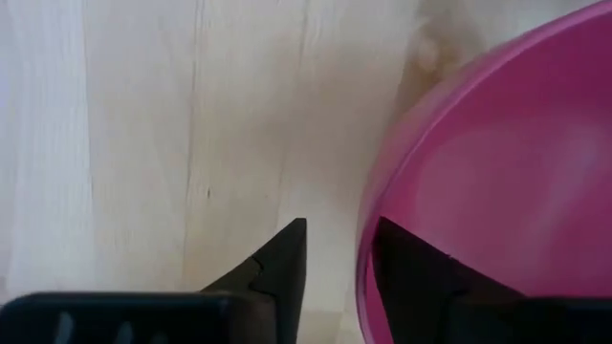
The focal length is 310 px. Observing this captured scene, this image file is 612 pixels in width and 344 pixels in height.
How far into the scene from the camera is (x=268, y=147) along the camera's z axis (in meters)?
0.159

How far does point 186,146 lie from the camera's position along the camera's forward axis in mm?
155

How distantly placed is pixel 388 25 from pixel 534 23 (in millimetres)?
73

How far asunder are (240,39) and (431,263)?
0.408 ft

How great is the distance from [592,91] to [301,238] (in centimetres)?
13.4

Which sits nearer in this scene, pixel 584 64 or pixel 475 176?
pixel 584 64

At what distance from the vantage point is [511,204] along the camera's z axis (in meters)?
0.155

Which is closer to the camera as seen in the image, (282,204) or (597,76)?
(597,76)

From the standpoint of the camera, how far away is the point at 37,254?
0.552 feet

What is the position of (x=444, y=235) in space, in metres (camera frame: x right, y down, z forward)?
(0.068, 0.030, 0.155)

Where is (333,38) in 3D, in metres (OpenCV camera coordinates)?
(0.011, -0.064, 0.144)

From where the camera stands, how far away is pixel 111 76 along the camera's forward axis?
0.142 metres

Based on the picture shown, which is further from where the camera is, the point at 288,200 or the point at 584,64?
the point at 288,200

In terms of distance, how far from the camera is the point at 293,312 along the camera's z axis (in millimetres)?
77

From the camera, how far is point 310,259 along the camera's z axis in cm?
18.3

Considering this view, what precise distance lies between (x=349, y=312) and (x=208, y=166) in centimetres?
12.7

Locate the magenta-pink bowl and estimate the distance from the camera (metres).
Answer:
(497, 163), 0.148 metres

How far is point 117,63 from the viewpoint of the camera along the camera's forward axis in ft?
0.460
